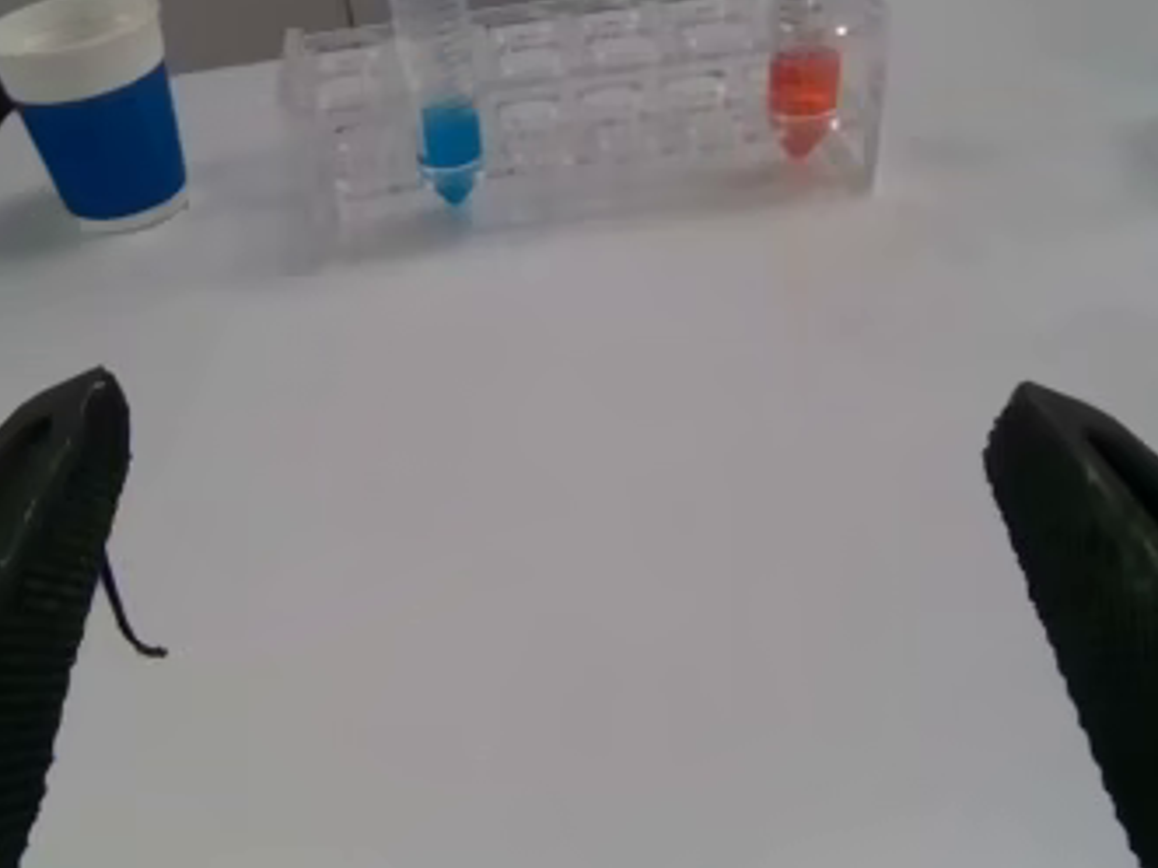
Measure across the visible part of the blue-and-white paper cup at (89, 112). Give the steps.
Actual size ≈ 6.3 cm
Edges: (25, 123), (170, 100)
Size in pixels = √((170 - 25)² + (123 - 100)²) = 147 px
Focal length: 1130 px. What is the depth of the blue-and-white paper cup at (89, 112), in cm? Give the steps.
Distance from the camera = focal length × actual size / size in pixels = 1130 × 6.3 / 147 = 48.4 cm
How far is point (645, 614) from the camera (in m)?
0.316
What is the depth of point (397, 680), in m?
0.310
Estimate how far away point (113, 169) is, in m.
0.504
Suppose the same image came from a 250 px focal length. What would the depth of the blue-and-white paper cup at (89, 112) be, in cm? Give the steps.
Distance from the camera = focal length × actual size / size in pixels = 250 × 6.3 / 147 = 10.7 cm
